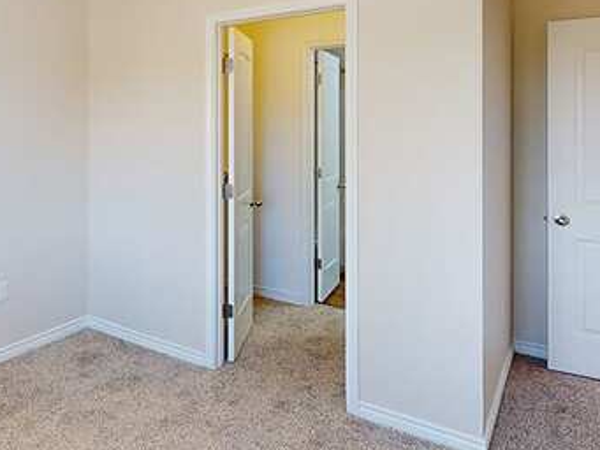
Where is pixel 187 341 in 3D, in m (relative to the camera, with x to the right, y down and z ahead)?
(-0.70, 0.71, 3.27)

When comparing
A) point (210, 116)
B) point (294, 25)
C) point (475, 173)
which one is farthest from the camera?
point (294, 25)

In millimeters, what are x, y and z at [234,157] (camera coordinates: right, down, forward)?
(-406, -419, 3176)

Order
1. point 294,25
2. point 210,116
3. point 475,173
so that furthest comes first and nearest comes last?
point 294,25 > point 210,116 > point 475,173

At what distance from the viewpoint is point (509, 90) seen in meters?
3.17

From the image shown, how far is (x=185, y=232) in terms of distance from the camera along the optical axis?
3.20 metres

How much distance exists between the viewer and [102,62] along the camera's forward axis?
3.39 meters

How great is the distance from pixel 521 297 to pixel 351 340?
140 cm

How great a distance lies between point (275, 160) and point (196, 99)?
4.69ft

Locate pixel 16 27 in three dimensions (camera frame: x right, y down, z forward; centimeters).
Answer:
(-173, -121, 296)

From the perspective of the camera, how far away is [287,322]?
3.98m

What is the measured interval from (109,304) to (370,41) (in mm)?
2439

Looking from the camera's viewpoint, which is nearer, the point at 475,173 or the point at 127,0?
the point at 475,173

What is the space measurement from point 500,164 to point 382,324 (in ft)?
3.41

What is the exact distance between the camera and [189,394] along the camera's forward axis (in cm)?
286

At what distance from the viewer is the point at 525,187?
11.3 feet

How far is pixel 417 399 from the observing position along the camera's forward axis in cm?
258

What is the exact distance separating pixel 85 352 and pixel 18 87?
1.71m

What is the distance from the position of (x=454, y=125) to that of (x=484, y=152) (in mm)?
171

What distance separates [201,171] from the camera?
10.1 feet

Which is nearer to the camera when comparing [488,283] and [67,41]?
[488,283]

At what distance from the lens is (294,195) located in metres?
4.34

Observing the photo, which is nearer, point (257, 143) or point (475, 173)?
point (475, 173)
